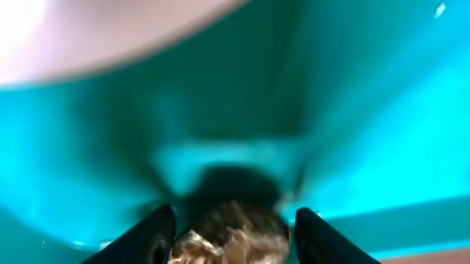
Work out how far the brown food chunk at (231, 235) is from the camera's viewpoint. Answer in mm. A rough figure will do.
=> 88
